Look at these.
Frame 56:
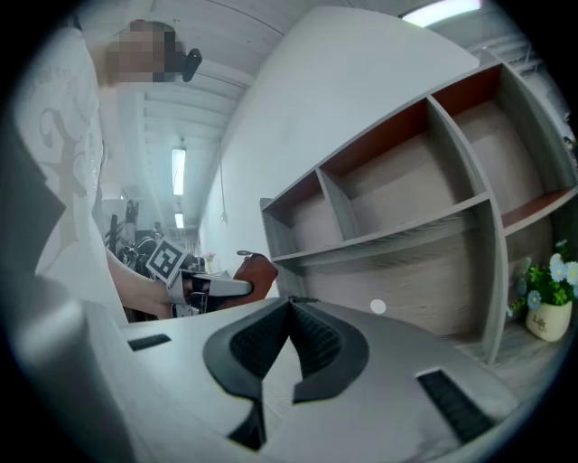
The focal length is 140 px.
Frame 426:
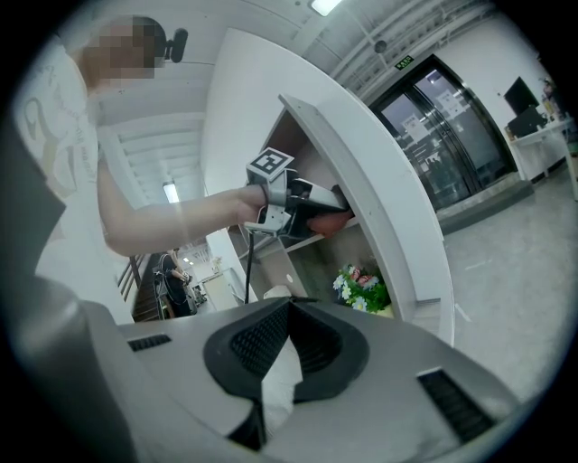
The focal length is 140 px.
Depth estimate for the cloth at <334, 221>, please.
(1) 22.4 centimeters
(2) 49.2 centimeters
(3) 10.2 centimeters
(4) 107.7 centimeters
1
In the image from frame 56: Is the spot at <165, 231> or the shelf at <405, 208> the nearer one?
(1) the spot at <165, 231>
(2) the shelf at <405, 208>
2
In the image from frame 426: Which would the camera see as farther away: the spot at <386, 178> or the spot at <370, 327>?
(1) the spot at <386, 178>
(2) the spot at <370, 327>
1
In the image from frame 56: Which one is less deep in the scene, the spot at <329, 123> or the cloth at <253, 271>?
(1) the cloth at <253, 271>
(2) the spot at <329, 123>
1
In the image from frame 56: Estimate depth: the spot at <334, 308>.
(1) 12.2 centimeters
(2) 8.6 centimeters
2
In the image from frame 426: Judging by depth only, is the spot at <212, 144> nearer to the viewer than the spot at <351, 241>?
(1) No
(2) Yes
1
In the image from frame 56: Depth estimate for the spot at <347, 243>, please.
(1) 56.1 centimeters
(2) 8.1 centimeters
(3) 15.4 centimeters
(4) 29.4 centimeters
4
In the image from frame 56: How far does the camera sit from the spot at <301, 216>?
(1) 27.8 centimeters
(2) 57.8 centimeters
2
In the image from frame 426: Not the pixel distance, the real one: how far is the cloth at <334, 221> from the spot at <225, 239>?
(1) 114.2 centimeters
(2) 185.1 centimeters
2
